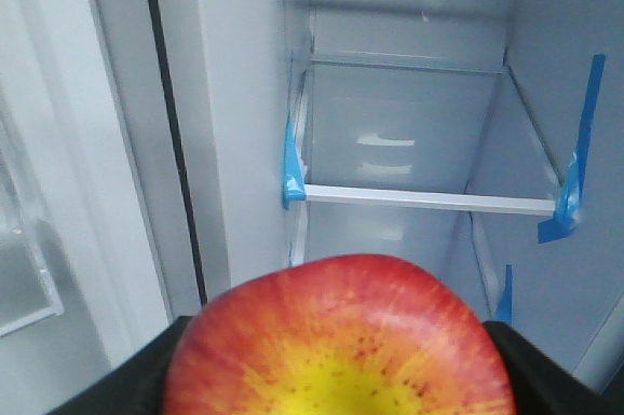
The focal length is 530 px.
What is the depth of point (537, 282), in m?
0.562
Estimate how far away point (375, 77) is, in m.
0.881
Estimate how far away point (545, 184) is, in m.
0.659
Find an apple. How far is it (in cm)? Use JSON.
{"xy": [339, 376], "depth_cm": 8.2}
